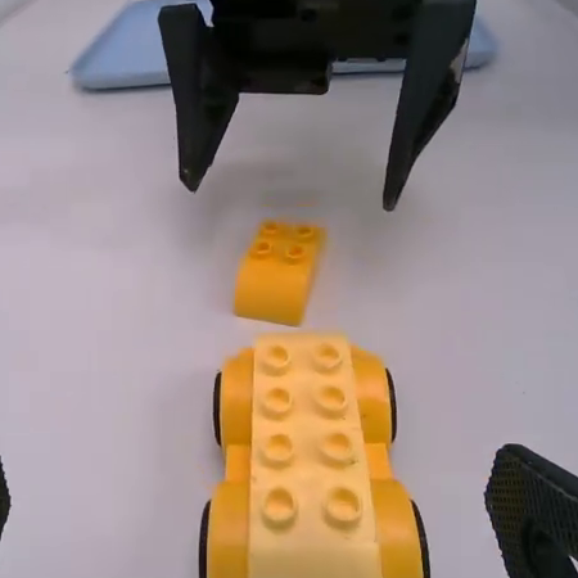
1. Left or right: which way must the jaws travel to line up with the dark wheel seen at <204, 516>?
left
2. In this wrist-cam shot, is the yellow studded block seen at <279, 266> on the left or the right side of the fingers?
right
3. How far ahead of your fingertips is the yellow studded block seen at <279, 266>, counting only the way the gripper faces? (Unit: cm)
13.6 centimetres
